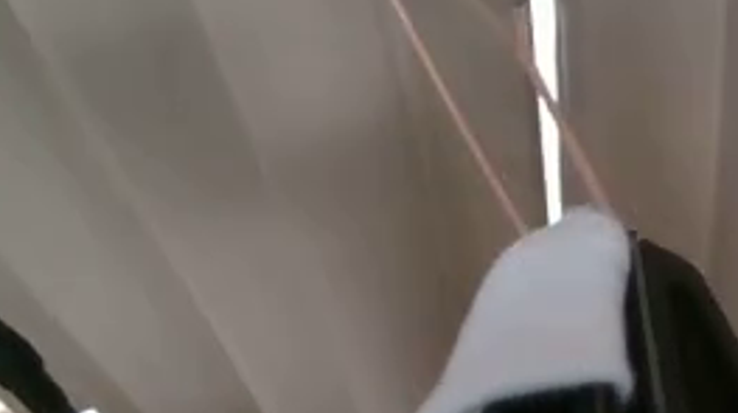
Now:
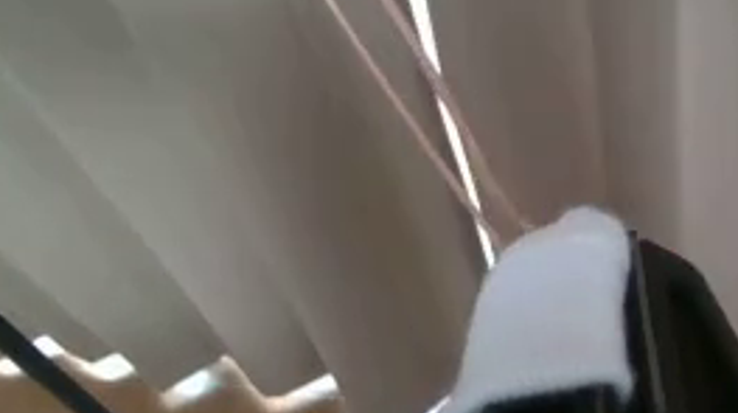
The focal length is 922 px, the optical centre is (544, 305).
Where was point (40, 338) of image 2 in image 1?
[87, 411]
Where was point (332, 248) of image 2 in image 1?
[409, 360]
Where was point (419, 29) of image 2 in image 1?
[543, 163]
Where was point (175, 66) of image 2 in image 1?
[285, 173]
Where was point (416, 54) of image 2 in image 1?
[536, 186]
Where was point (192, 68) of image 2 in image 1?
[302, 177]
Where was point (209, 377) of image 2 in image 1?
out of view
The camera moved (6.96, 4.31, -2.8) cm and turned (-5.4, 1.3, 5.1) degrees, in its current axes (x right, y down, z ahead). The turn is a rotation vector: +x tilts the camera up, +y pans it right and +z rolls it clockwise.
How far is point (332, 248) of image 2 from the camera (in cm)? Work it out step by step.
Match in image 1: (409, 360)
Lens distortion: small
With the camera's turn undone = (409, 360) rotated by (5.4, -1.3, -5.1) degrees = (389, 286)
Shift in x = 389 - 332 = 57 px
Pixels from centre = 389 - 544 = -155 px
Depth = (focal length · move right - pixels from centre · move ahead) / shift = (922 · 6.96 - (-155) · (-2.8)) / 57 = (6417.12 - 434) / 57 = 5983.12 / 57 = 105.0 cm
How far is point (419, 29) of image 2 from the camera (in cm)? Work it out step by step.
Match in image 1: (543, 163)
Lens distortion: small
With the camera's turn undone = (543, 163) rotated by (5.4, -1.3, -5.1) degrees = (505, 74)
Shift in x = 505 - 419 = 86 px
Pixels from centre = 505 - 544 = -39 px
Depth = (focal length · move right - pixels from centre · move ahead) / shift = (922 · 6.96 - (-39) · (-2.8)) / 86 = (6417.12 - 109.2) / 86 = 6307.92 / 86 = 73.3 cm
